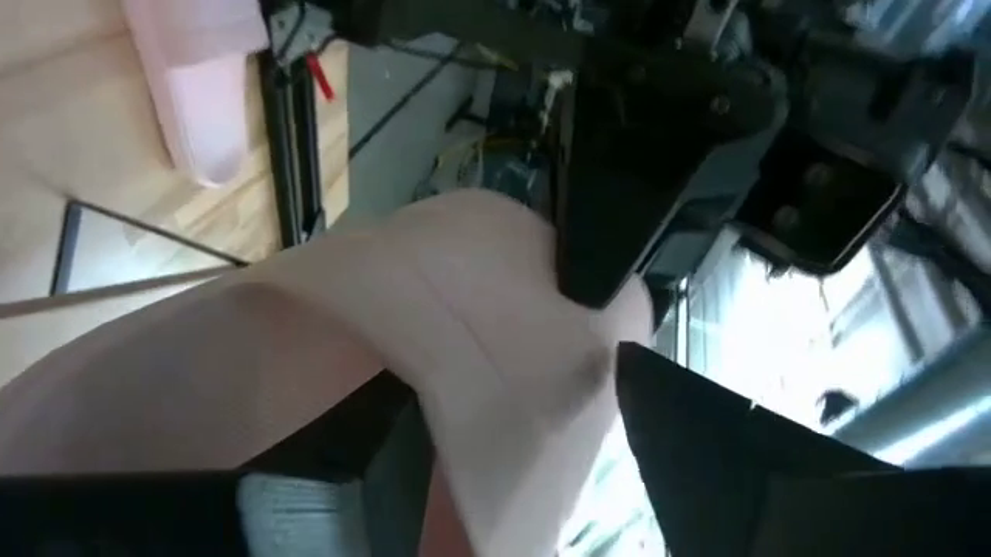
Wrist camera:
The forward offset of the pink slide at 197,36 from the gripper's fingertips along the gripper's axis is 30 cm.
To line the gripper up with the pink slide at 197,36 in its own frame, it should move 22 cm to the left and 9 cm up.
